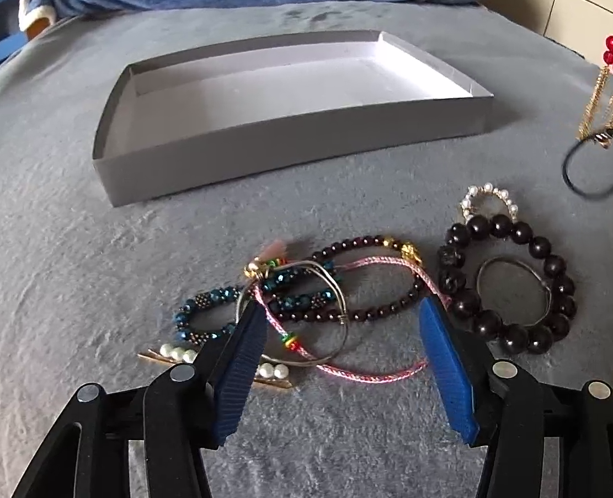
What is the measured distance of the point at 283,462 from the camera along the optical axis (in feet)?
0.349

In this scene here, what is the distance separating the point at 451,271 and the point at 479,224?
38 millimetres

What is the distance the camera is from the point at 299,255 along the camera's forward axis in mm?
169

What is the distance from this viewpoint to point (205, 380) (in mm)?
76

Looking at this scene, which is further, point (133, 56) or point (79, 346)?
point (133, 56)

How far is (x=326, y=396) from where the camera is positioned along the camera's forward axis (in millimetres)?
123

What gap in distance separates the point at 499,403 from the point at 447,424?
0.214ft

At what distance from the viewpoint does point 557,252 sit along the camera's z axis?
166 millimetres

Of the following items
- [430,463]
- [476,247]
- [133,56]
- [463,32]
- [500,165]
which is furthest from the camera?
[463,32]

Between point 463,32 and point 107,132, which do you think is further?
point 463,32

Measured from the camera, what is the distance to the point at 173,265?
164mm

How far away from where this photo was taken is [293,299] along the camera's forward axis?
0.481 feet

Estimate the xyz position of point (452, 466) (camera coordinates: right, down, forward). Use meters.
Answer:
(0.052, 0.084, 0.101)

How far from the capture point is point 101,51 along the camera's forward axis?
0.417 m

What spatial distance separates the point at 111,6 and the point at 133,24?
184 millimetres

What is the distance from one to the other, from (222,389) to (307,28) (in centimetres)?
51.0

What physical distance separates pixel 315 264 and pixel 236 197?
0.235 feet

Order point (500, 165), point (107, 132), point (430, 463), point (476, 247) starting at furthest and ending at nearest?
point (500, 165), point (107, 132), point (476, 247), point (430, 463)

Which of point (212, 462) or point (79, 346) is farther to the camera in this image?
point (79, 346)

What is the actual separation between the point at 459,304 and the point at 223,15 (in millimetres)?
653

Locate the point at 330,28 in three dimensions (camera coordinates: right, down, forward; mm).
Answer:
(28, -333, 437)

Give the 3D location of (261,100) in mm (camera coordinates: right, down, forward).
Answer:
(-42, -128, 273)

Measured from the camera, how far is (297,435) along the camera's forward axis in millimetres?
113
